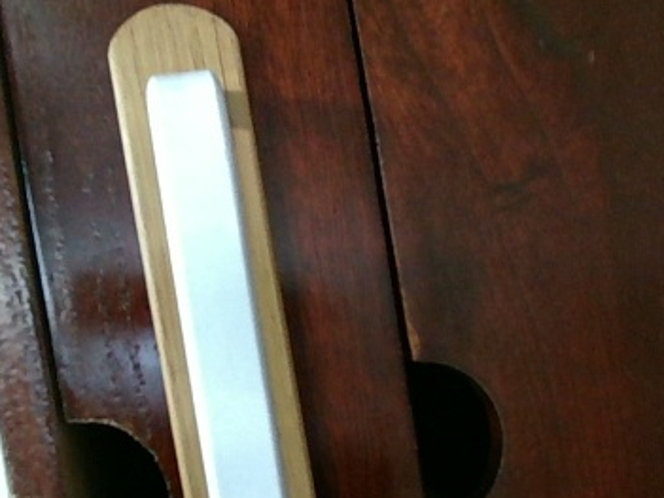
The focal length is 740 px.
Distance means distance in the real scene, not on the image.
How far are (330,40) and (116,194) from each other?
0.061m

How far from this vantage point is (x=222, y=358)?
0.451 ft

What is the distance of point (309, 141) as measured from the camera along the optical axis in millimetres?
174

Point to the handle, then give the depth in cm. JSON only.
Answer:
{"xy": [231, 470], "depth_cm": 13.6}

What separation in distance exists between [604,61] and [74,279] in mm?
137

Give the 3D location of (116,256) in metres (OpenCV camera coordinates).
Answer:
(-0.049, 0.002, 0.167)

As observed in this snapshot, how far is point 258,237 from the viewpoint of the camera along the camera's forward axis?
16.2 cm

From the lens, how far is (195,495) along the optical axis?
160mm

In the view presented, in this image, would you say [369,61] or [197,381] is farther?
[369,61]

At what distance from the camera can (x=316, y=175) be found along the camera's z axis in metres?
0.174

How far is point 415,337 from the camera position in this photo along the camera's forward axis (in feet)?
0.574

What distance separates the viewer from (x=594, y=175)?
183 mm

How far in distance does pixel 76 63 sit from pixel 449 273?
9.9 centimetres

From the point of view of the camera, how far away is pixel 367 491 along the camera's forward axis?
0.171 m

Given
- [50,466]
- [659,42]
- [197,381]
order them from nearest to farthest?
[197,381]
[50,466]
[659,42]

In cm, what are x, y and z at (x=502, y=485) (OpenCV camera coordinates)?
(4.2, 5.8, 17.6)
